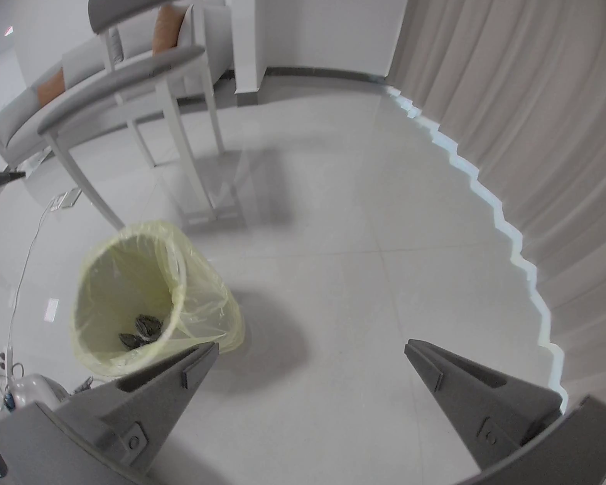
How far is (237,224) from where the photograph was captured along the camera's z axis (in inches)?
23.48

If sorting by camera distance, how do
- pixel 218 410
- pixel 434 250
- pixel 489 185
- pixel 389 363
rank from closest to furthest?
1. pixel 218 410
2. pixel 389 363
3. pixel 434 250
4. pixel 489 185

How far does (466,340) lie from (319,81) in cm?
194.4

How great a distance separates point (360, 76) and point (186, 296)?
2.141 m

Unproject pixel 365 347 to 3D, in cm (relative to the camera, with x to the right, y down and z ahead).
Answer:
(14.6, 24.8, 42.5)

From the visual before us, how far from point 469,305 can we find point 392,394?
1.194ft

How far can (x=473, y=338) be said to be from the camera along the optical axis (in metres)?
0.427

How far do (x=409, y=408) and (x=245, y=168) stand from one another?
90.9 centimetres

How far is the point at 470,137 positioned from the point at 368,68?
1.239 meters

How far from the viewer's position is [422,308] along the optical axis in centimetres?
47.9

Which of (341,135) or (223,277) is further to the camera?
(341,135)

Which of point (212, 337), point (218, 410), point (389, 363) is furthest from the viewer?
point (389, 363)

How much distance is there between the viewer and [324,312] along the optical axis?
1.539ft

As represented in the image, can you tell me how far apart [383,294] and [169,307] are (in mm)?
528

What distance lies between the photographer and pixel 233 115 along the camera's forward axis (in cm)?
99.5

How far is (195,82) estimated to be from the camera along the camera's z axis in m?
0.842

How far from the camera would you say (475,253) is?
0.586 metres

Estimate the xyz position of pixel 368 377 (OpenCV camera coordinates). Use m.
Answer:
(0.149, 0.309, 0.388)

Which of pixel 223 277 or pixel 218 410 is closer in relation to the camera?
pixel 218 410

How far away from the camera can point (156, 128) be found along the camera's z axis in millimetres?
948

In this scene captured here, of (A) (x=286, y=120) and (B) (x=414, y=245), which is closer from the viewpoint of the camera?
(B) (x=414, y=245)

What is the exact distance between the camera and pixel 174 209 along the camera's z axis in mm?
622

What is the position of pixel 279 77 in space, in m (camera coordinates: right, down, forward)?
(-0.211, -1.425, 1.437)
